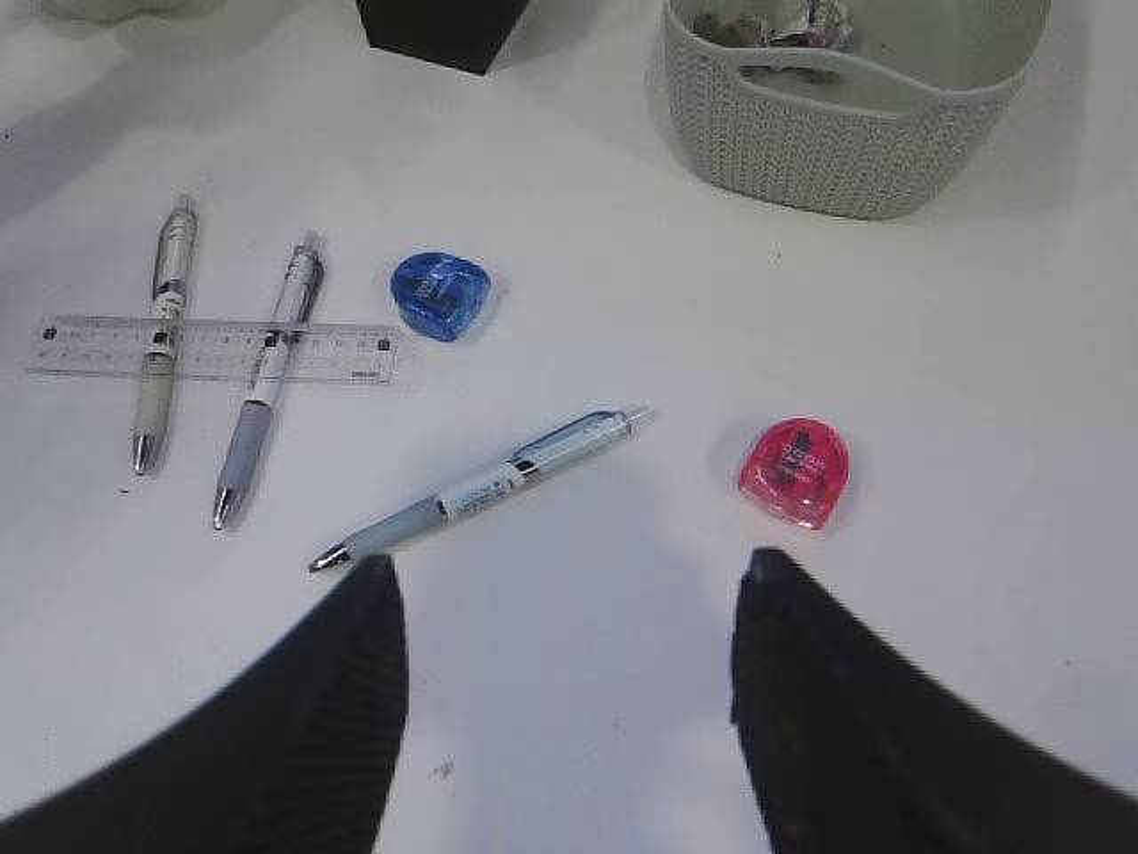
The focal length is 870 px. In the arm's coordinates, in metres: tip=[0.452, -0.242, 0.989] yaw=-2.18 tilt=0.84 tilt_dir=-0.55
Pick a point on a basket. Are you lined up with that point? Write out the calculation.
Basket: pixel (863, 143)
Spot straight below the gripper: (590, 697)
Gap right in the picture ≈ 0.117 m
Gap up in the picture ≈ 0.208 m
Picture right, in the arm's axes = (cos(yaw), sin(yaw)) = (cos(-2.18), sin(-2.18)) = (-0.572, -0.820)
Picture up, in the arm's axes = (-sin(yaw), cos(yaw)) = (0.820, -0.572)
Move = gap right × picture right + gap up × picture up = 0.117 × (-0.572, -0.820) + 0.208 × (0.820, -0.572) = (0.104, -0.215) m
Goal = tip + move = (0.452, -0.242) + (0.104, -0.215) = (0.556, -0.457) m
Length of the move = √(0.104² + (-0.215)²) = 0.239 m
Lined up (within 0.02 m)? 0.239 ≥ 0.02, so no
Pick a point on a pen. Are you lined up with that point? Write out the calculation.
Pen: pixel (598, 431)
Spot straight below the gripper: (590, 697)
Gap right in the picture ≈ 0.006 m
Gap up in the picture ≈ 0.103 m
Picture right, in the arm's axes = (cos(yaw), sin(yaw)) = (cos(-2.18), sin(-2.18)) = (-0.572, -0.820)
Picture up, in the arm's axes = (-sin(yaw), cos(yaw)) = (0.820, -0.572)
Move = gap right × picture right + gap up × picture up = 0.006 × (-0.572, -0.820) + 0.103 × (0.820, -0.572) = (0.081, -0.064) m
Goal = tip + move = (0.452, -0.242) + (0.081, -0.064) = (0.533, -0.306) m
Length of the move = √(0.081² + (-0.064)²) = 0.103 m
Lined up (within 0.02 m)? 0.103 ≥ 0.02, so no
